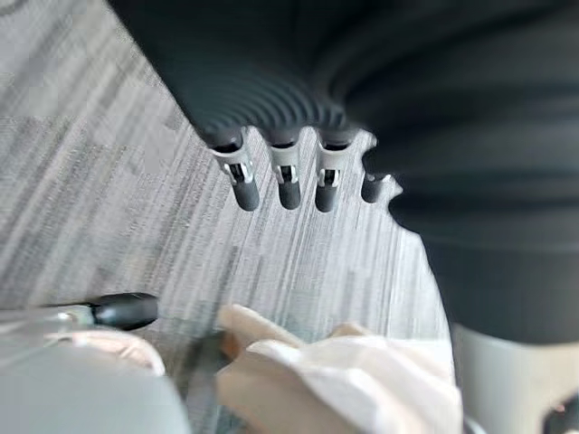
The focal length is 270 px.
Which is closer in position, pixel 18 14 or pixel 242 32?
pixel 242 32

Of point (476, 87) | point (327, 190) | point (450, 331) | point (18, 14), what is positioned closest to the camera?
point (476, 87)

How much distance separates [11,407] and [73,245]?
1.400 ft

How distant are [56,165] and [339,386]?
579 millimetres

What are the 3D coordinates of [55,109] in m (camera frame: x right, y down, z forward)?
(-0.437, -0.209, 0.495)

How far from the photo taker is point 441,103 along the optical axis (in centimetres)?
5.3

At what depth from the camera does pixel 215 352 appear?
575 mm

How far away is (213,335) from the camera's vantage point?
1.892 feet

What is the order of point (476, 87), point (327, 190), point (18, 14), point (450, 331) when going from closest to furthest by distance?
point (476, 87), point (450, 331), point (327, 190), point (18, 14)

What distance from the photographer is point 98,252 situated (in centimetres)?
49.9

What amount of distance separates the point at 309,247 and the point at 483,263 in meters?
0.66

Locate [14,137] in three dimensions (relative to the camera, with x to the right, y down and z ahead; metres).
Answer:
(-0.480, -0.149, 0.462)

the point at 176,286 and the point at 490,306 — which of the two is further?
the point at 176,286

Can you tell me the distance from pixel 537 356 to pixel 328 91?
0.08 m

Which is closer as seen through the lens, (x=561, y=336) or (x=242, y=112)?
(x=561, y=336)

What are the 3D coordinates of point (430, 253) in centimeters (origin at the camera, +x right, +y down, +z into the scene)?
(3.7, 0.8, 7.6)

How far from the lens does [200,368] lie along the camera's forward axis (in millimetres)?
556

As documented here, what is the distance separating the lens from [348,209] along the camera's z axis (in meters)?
0.82

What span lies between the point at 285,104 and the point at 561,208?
69 mm

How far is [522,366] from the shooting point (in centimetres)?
7.0

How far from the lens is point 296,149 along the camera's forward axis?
5.75 inches

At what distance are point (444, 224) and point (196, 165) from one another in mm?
609

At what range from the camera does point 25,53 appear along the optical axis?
48.3cm
